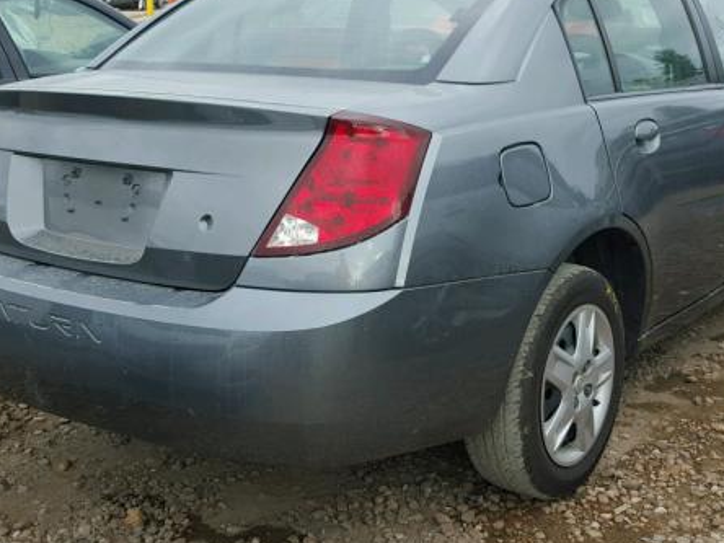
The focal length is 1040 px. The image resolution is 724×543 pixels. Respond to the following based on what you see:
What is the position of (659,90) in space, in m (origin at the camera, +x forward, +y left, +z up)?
(3.24, -0.95, 0.58)

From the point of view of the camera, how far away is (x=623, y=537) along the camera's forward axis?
9.03 feet

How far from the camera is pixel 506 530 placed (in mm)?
2790

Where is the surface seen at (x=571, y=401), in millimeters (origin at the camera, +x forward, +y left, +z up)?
(2837, -574, -357)

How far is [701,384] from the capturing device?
3.75 m

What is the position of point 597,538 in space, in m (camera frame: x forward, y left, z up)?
(2.75, -0.62, -0.70)

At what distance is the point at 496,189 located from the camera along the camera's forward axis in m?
2.43

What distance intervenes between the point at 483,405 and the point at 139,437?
32.2 inches

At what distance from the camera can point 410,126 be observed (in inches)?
91.1

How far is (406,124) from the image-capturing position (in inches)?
90.9

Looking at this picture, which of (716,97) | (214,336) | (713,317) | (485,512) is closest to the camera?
(214,336)

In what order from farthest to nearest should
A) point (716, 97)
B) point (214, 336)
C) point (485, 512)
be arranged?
point (716, 97)
point (485, 512)
point (214, 336)

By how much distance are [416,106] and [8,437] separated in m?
1.87

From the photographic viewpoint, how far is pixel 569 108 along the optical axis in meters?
2.76

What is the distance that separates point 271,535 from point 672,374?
1.78 metres

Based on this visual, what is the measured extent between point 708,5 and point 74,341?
8.69 ft

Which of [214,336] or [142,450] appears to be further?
[142,450]

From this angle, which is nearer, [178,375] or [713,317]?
[178,375]

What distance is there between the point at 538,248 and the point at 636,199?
0.57 meters

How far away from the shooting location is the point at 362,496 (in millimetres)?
2990

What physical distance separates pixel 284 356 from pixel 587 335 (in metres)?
1.01

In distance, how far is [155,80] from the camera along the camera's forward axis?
2759 millimetres

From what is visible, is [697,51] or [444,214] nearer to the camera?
[444,214]
